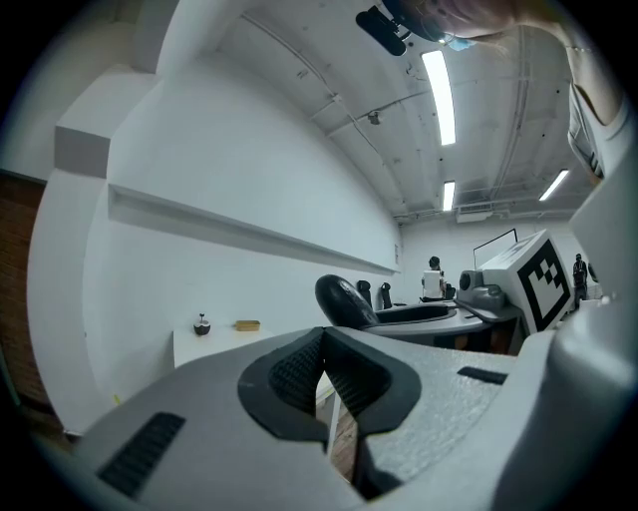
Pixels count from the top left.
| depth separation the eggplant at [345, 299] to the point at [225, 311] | 2.7 feet. |
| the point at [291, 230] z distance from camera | 4.3 feet. |
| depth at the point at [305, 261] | 5.3 feet. |
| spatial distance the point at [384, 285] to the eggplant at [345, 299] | 11.1 feet. |
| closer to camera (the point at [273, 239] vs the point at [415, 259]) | The point at [273, 239]. |
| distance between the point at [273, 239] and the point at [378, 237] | 7.5 feet. |
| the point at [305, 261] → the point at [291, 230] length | 1.4 feet. |
